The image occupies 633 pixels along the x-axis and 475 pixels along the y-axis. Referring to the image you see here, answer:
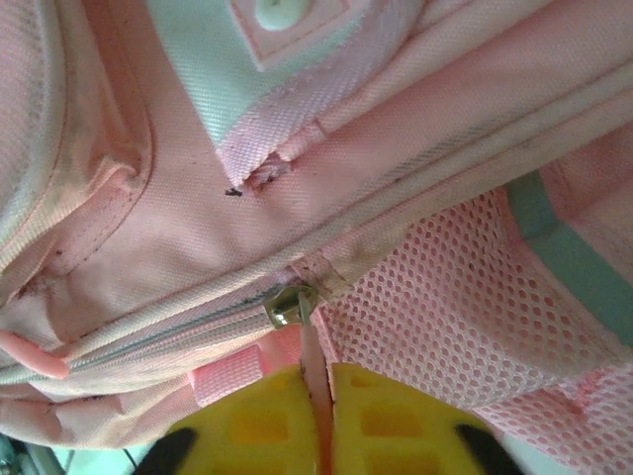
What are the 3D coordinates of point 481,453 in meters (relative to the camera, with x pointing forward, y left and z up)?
(0.055, -0.024, -0.030)

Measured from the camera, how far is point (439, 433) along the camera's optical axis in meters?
0.06

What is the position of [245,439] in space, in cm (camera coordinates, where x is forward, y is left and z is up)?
(6.5, 1.2, -3.3)

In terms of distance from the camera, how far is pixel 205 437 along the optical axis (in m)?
0.06

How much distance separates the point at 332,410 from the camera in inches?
2.75

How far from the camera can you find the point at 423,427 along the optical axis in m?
0.06

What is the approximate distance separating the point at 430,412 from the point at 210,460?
0.04m

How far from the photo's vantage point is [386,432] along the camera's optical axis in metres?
0.07

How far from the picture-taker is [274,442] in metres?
0.06

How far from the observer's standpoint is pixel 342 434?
6.1 centimetres

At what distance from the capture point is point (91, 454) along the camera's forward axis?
1.117ft

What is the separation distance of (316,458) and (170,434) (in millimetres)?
24

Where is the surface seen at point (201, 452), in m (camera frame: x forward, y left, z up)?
(0.057, 0.017, -0.031)

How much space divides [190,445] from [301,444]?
0.02 m

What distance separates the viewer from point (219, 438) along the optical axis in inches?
2.40
